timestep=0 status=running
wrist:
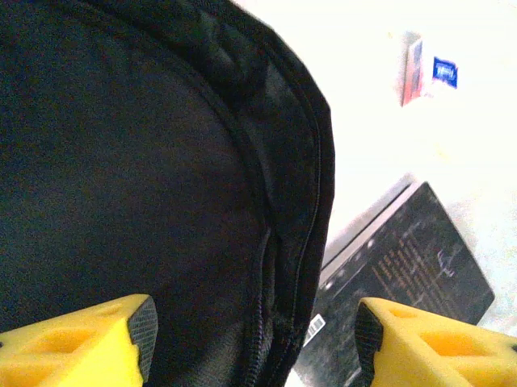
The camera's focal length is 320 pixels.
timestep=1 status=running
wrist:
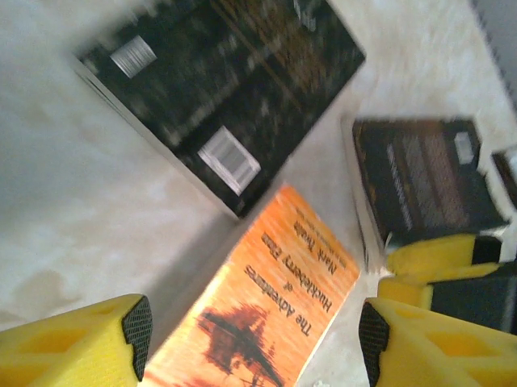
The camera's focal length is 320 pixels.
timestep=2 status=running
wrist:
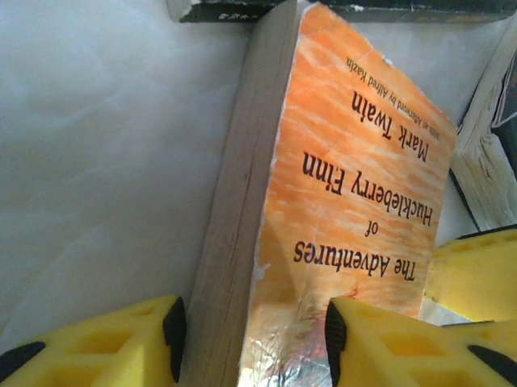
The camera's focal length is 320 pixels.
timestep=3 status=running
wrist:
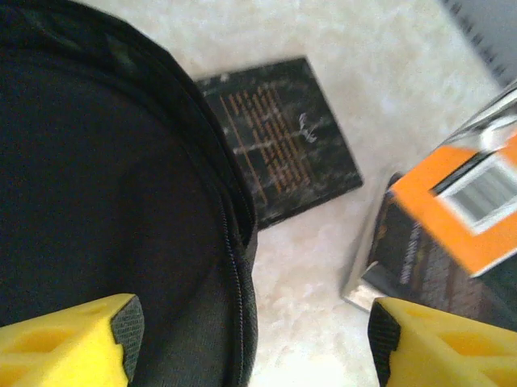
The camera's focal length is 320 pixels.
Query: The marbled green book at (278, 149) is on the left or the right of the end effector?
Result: right
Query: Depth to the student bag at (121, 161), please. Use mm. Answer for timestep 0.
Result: 178 millimeters
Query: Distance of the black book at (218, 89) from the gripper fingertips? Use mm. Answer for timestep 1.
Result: 173 millimeters
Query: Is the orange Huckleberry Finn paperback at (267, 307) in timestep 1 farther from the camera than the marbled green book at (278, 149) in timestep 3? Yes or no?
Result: no
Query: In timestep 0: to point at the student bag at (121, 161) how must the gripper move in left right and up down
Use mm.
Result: 75 millimeters left; 11 millimeters up
